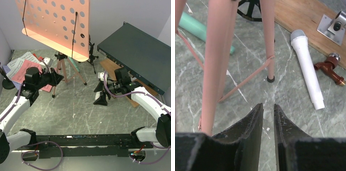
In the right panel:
I need to line up with the white microphone at (308, 67). How far sideways? Reply in plain English. The TCP must translate sideways to align with the white microphone at (308, 67), by 0.096 m right.
How far should I advance the hand so its fingertips are level with the brown tap-like fitting at (330, 69)? Reply in plain English. Counting only the direction the gripper points, the brown tap-like fitting at (330, 69) is ahead of the jaw tips by 0.258 m.
do i go right to grab the green microphone at (190, 22)? No.
Need to know: does aligning with the brown tap-like fitting at (330, 69) require a leftward move of the jaws? No.
